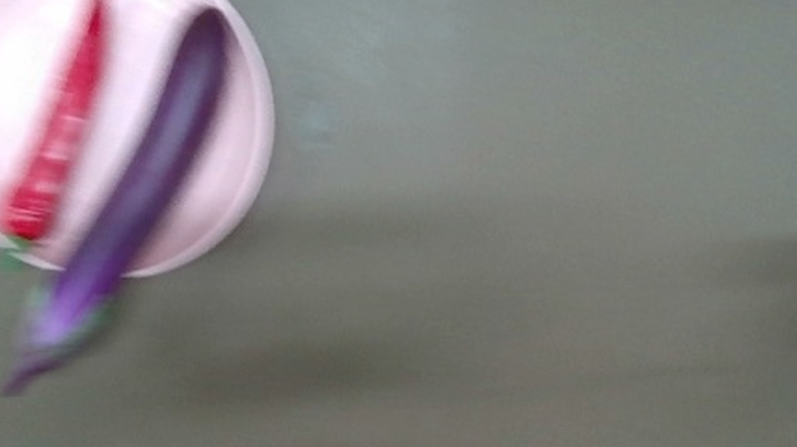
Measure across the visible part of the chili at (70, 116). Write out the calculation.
Actual size ≈ 2.8 cm
Endpoints: (43, 106), (90, 124)
Size in the image = √((90 - 43)² + (124 - 106)²) = 50 px
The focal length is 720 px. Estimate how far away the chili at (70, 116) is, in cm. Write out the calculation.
Distance from the camera = focal length · actual size / size in the image = 720 · 2.8 / 50 = 40.3 cm
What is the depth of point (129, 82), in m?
0.436
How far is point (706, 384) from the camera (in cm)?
52.8
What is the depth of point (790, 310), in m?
0.521
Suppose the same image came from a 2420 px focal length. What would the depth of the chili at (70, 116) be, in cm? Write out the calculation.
Distance from the camera = focal length · actual size / size in the image = 2420 · 2.8 / 50 = 135.5 cm
